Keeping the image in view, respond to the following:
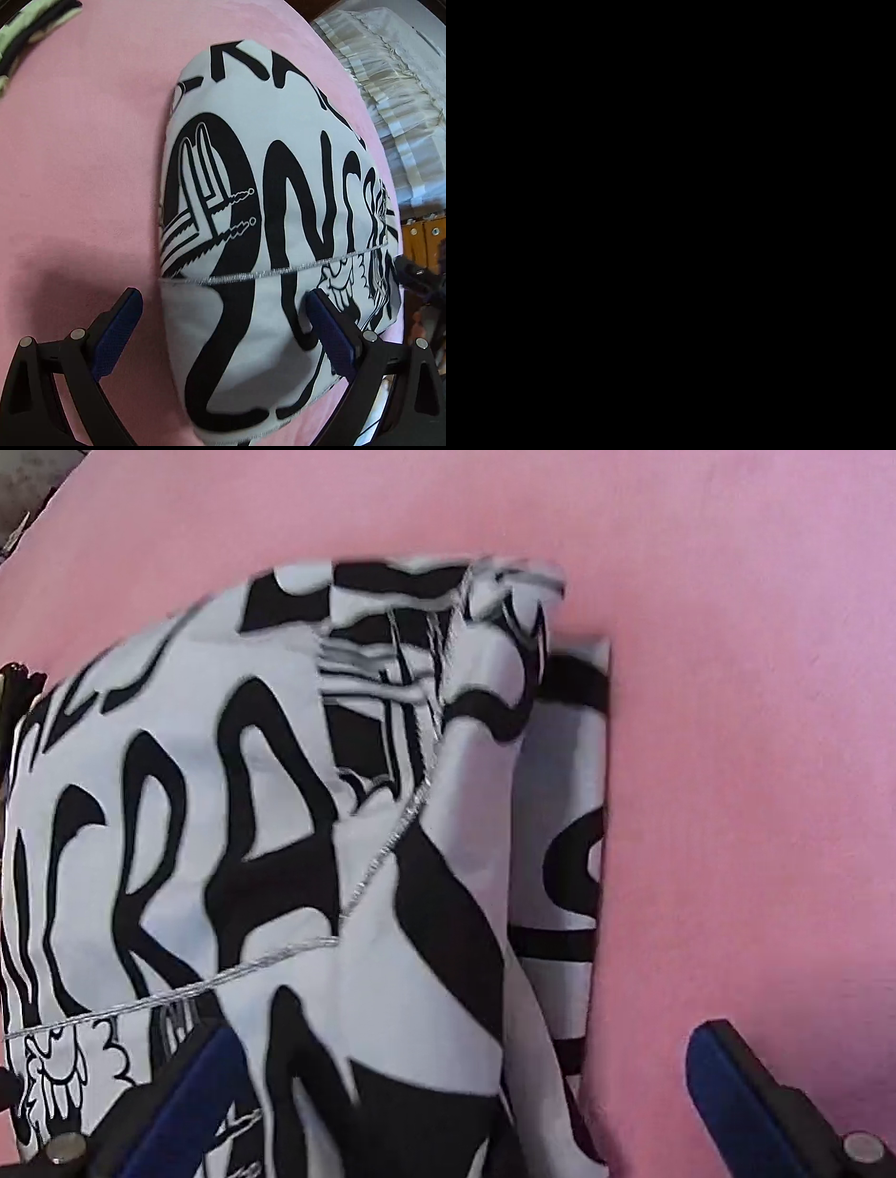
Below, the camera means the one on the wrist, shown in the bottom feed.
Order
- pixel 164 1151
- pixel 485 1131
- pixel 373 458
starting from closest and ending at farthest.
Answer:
pixel 164 1151
pixel 485 1131
pixel 373 458

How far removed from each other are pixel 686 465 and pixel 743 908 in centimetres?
14.2

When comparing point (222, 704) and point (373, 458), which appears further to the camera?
point (373, 458)

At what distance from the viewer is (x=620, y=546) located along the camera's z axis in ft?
0.52

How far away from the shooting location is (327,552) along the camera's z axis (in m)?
0.23

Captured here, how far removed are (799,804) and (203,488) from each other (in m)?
0.40

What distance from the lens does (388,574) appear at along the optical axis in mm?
181

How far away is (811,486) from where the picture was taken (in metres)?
0.13

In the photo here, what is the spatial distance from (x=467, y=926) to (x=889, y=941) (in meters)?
0.09

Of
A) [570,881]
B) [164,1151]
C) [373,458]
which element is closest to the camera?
[164,1151]

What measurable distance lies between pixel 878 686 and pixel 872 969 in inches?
2.68

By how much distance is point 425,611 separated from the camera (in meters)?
0.17

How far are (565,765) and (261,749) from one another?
0.09 meters

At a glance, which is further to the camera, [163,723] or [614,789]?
[163,723]

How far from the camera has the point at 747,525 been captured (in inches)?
5.52

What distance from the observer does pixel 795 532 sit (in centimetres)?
13.2

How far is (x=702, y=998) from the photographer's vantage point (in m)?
0.12

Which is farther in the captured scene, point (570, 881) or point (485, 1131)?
point (570, 881)

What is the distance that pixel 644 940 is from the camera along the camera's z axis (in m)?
0.12

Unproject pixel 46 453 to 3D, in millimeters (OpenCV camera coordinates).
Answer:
(-1488, -1384, 1490)

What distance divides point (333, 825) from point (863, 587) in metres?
0.16

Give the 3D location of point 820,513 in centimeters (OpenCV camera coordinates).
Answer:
(10.7, -9.1, 13.0)

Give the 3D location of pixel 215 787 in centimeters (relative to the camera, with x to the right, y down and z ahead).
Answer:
(-7.3, -0.9, 17.4)
